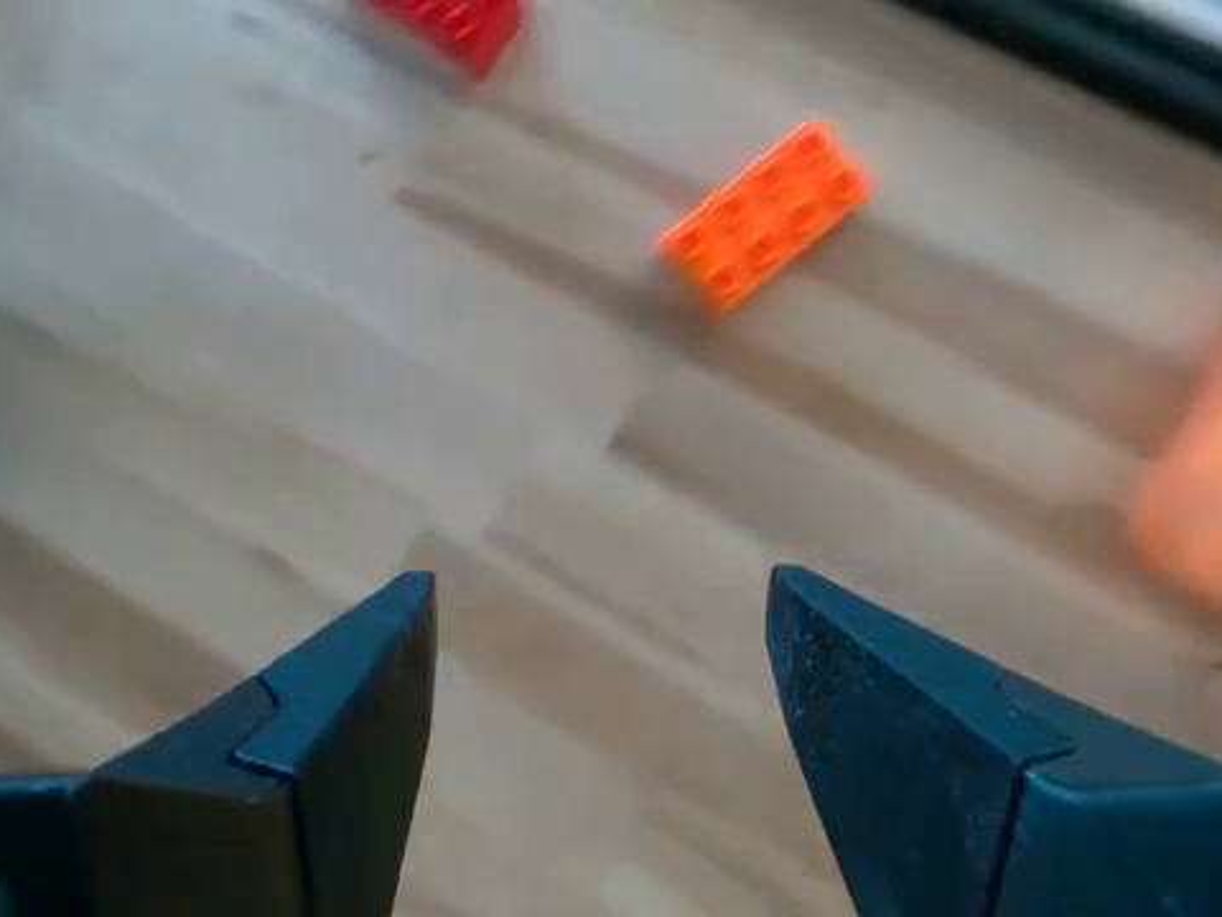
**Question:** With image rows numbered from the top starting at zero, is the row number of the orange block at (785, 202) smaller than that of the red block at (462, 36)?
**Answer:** no

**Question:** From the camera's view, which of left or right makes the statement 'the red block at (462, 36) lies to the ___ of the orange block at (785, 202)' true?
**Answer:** left

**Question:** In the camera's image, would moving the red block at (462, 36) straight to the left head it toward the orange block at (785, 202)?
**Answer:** no

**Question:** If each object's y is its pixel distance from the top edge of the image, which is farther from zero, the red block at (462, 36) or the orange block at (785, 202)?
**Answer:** the orange block

